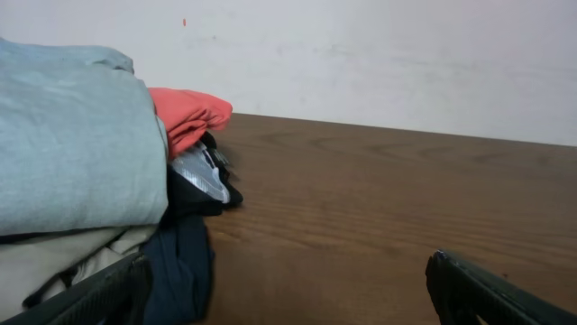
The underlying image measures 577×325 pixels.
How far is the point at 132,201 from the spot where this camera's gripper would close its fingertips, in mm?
178

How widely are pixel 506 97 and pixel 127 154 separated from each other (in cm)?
66.0

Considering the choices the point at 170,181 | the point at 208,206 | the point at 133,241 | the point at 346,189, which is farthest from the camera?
the point at 346,189

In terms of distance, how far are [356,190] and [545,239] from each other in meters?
0.241

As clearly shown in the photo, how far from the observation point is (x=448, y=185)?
0.450m

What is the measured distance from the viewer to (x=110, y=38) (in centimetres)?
53.9

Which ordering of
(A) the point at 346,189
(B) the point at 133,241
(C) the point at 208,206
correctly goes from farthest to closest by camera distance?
(A) the point at 346,189 → (C) the point at 208,206 → (B) the point at 133,241

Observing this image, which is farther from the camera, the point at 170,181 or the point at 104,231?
the point at 170,181

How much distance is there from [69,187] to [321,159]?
0.349 m

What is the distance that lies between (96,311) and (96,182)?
0.168 metres

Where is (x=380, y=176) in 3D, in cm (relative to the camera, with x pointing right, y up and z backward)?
(14.0, -2.1, -45.3)

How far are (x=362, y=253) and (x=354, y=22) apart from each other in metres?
0.393

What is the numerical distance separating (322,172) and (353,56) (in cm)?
24.0

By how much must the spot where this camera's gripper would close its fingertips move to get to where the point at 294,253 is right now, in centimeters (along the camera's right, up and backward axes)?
(0.5, -6.2, -21.6)

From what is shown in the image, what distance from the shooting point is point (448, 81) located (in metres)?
0.557

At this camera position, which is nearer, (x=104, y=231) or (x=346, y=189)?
(x=104, y=231)

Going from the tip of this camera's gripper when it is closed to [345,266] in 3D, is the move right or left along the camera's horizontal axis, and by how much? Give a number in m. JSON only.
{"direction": "right", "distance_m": 0.058}

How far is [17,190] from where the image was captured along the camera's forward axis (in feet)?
0.590

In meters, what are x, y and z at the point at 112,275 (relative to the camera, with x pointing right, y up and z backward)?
(-0.046, -0.029, -0.075)

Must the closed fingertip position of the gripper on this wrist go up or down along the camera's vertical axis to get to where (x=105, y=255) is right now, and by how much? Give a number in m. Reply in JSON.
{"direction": "down", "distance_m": 0.039}

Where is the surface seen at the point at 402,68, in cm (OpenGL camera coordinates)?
(21.0, 17.7, -54.7)

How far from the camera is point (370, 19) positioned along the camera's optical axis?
50.6 cm

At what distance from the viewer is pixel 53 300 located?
0.063m

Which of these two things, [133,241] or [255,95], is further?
[255,95]

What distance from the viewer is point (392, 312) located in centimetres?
26.4

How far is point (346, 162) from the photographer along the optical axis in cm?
48.1

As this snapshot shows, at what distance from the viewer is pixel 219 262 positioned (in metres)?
0.293
